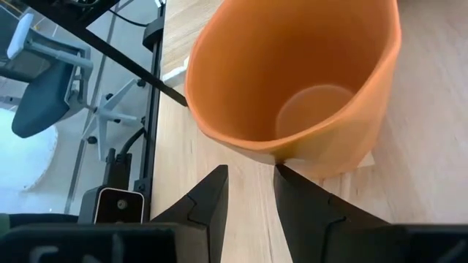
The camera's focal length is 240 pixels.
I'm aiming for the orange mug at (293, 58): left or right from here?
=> Right
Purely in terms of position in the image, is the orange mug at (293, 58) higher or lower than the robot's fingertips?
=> Higher
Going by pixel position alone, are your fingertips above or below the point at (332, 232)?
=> Above
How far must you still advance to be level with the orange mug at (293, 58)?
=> About 1.9 in
